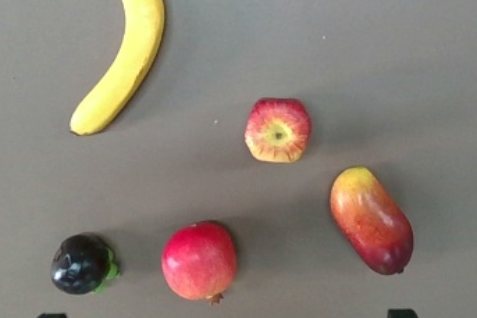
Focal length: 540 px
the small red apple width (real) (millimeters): 63
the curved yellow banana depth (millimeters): 533
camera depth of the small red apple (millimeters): 516
